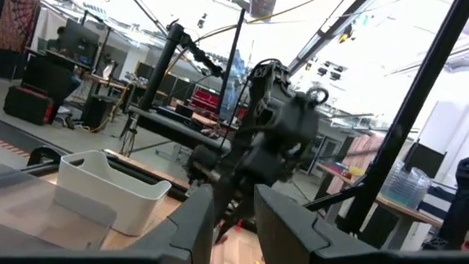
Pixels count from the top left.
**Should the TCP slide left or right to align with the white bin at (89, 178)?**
Left

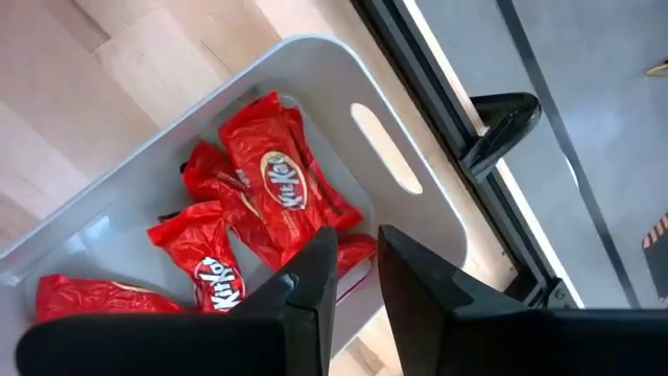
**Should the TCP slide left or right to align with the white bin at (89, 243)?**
Left

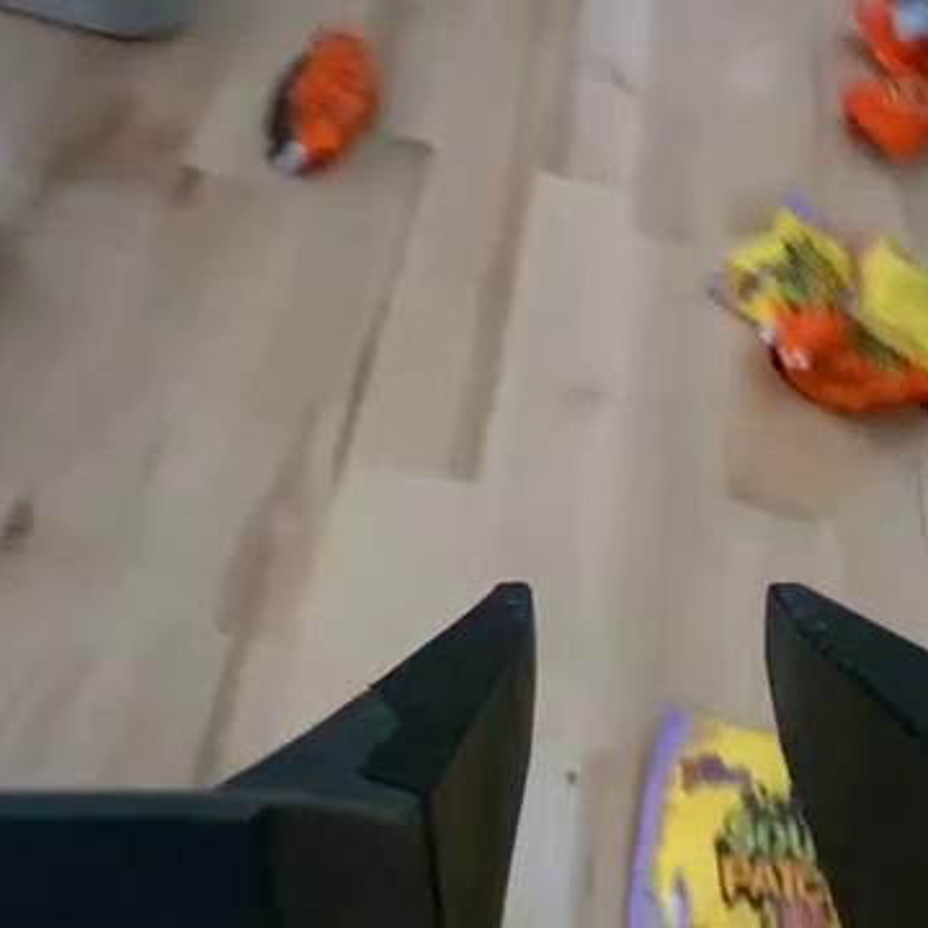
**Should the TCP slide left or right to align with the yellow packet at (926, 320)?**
Right

